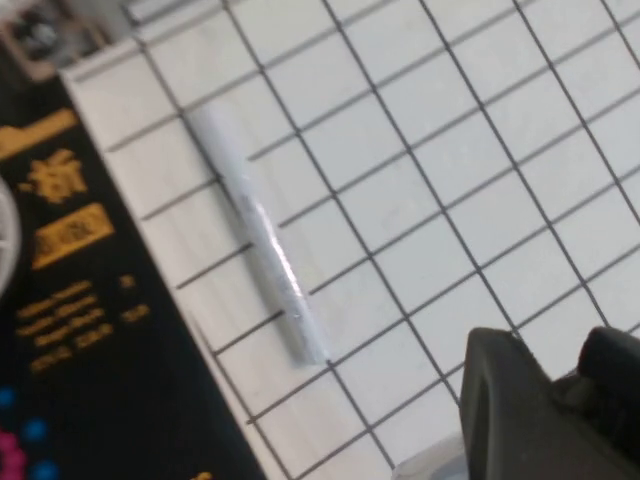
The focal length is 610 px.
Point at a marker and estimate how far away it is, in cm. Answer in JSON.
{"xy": [214, 124], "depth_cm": 31.1}
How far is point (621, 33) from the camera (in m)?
0.349
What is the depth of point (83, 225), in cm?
26.7
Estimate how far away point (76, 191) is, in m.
0.268
